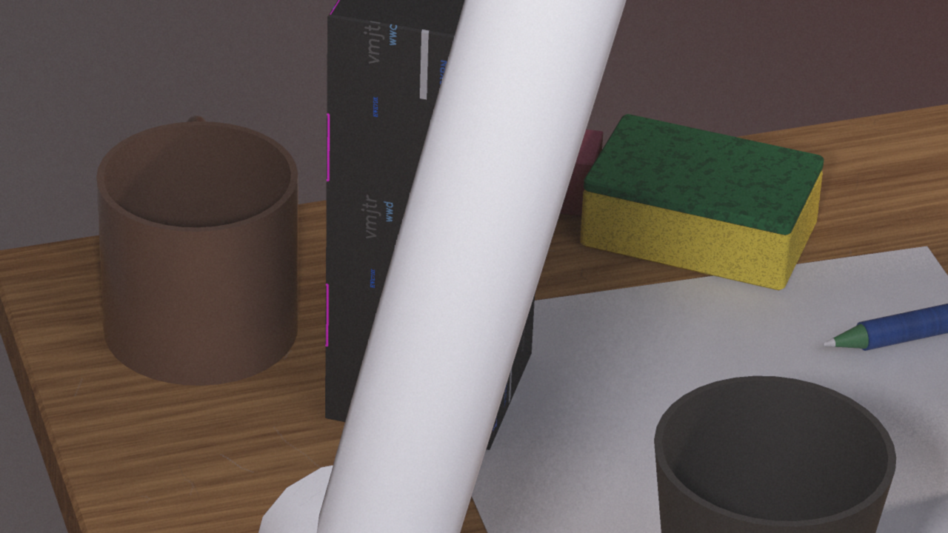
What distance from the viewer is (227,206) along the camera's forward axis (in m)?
1.350

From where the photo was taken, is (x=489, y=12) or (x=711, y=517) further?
(x=711, y=517)

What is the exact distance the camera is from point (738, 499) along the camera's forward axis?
1.172 m

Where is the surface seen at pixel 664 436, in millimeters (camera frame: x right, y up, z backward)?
(70, -63, -1125)

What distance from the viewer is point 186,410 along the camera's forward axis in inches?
50.85

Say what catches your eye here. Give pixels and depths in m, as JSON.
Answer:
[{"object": "sponge", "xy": [701, 201], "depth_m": 1.368}]

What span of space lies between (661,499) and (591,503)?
5.25 inches

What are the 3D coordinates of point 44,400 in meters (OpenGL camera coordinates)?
(-0.182, -0.057, -1.294)

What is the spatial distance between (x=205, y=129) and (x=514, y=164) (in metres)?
0.486

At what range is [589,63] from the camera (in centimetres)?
85.1

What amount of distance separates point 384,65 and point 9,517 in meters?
1.585

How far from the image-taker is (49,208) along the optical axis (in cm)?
309.1

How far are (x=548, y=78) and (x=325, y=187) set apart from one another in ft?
7.537

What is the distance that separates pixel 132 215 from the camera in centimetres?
126.8

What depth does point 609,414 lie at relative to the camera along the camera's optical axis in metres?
1.298

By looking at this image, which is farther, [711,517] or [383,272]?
[383,272]

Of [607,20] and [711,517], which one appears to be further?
[711,517]

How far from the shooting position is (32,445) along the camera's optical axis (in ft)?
9.109
